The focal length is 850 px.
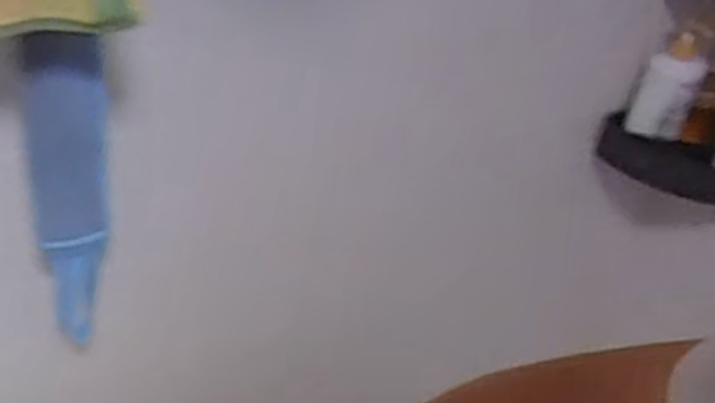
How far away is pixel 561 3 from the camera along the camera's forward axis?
3.932ft

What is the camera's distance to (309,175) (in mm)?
1253

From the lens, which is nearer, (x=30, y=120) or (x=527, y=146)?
(x=30, y=120)

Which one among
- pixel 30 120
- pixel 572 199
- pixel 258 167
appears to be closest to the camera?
pixel 30 120

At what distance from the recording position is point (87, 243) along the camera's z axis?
970 mm

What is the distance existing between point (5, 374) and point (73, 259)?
19.0 cm

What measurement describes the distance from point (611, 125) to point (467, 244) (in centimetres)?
30.7

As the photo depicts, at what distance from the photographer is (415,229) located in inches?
56.11

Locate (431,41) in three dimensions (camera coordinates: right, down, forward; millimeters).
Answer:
(96, -210, 1125)

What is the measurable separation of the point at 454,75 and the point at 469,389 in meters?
0.73

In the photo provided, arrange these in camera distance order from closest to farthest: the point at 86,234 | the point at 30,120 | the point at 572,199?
the point at 30,120 < the point at 86,234 < the point at 572,199

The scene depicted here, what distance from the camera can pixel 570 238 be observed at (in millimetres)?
1505

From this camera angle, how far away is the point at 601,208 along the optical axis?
1.48 meters

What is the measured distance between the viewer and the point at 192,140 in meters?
1.03

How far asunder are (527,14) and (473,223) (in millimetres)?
414

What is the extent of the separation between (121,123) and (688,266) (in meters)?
1.03

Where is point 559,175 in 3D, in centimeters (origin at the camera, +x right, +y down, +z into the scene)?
(33.3, -4.4, 145.0)

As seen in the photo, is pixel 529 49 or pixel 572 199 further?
pixel 572 199

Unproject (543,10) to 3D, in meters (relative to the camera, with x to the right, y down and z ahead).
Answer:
(0.254, -0.262, 1.189)

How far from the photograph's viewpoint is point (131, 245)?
109.5cm

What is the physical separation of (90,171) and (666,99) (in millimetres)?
884

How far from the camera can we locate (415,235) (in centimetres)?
143.5

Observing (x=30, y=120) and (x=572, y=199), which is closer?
(x=30, y=120)
